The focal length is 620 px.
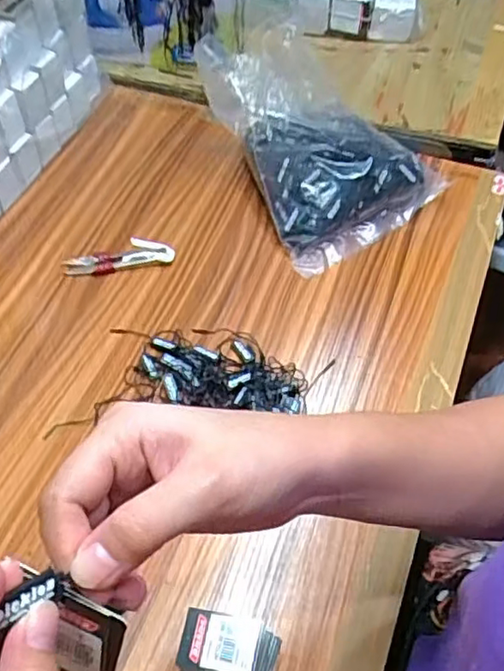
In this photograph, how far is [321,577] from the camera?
0.43 m

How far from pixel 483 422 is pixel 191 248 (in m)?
0.38

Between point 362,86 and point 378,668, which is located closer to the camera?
point 378,668

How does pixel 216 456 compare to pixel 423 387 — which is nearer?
pixel 216 456

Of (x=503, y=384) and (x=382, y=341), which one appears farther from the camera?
(x=503, y=384)

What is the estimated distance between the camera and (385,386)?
1.765 ft

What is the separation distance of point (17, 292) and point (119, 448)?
41.0 cm

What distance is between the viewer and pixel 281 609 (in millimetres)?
413

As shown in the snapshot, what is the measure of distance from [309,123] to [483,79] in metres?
0.29

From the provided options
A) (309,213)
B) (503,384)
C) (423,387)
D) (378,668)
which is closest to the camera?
(378,668)

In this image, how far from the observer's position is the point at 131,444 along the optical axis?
22.0cm

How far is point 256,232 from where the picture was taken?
658mm

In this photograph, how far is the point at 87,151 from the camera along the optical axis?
2.486 ft

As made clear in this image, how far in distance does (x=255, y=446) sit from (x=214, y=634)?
216 mm

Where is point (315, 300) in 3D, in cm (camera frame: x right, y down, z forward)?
(6.0, -3.0, 60.0)

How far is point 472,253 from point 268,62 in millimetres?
322

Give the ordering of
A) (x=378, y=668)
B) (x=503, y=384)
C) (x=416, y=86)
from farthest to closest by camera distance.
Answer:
(x=503, y=384)
(x=416, y=86)
(x=378, y=668)

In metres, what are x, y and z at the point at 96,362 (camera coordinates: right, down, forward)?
(-0.138, 0.025, 0.555)

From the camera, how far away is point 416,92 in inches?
31.52

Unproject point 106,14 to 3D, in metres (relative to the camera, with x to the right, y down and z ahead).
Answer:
(-0.172, -0.372, 0.803)

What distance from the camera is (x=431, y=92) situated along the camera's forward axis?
2.629 feet

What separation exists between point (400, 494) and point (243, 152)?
1.687ft

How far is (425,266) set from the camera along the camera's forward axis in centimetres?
63.4
